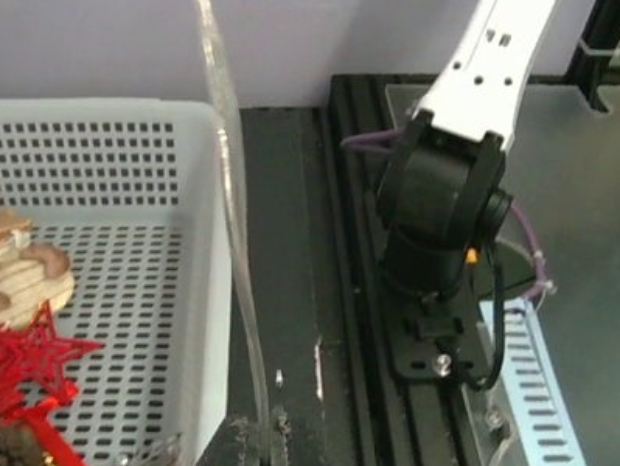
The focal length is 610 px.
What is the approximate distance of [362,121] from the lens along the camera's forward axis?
2.196 ft

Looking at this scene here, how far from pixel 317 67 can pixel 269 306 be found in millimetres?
347

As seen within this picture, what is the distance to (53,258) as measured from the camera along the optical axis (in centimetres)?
47.9

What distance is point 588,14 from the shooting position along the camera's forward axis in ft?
2.27

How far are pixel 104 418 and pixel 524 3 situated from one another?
0.39 m

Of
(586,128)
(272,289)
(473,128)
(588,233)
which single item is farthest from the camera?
(586,128)

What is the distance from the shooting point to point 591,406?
0.45m

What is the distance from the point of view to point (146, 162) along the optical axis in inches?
20.27

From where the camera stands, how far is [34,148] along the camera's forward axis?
0.50 metres

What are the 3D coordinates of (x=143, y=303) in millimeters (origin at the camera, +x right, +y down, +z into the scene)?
(-132, 56, 477)

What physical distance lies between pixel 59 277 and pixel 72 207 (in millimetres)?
84

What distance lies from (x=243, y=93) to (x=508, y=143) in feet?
1.35

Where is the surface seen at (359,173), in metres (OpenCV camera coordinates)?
(0.048, -0.059, 0.608)

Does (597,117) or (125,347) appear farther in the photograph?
(597,117)

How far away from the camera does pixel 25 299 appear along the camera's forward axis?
45.4cm

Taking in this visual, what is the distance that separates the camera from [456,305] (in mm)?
488

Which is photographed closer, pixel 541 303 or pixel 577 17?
pixel 541 303

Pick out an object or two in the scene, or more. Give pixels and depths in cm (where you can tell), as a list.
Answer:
- string (224, 140)
- red star (14, 359): 41.4 cm
